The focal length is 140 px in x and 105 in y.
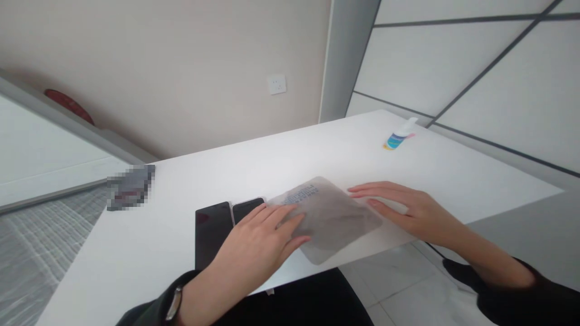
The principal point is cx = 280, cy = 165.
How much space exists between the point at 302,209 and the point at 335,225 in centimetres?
6.6

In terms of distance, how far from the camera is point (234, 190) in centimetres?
39.4

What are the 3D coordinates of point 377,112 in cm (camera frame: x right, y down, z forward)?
(32.9, -24.0, 48.9)

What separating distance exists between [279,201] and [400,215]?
0.201 meters

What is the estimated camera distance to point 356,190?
0.818 feet

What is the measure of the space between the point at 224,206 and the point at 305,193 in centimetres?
17.6

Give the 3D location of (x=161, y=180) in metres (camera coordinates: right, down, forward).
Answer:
(-0.352, 0.060, 0.423)

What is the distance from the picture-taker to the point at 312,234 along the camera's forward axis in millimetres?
249

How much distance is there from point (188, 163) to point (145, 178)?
0.407 ft

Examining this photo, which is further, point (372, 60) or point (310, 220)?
point (372, 60)

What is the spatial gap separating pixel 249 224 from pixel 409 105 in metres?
0.690

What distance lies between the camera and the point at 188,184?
1.370 ft

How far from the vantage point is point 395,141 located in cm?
33.9

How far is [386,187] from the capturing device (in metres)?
0.224

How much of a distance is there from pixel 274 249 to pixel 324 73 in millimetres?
904

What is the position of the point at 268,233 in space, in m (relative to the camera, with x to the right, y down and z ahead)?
(-0.016, 0.115, 0.181)

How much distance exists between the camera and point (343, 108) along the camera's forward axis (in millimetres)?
748

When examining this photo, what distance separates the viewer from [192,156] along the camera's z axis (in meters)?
0.433

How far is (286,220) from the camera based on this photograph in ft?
0.691
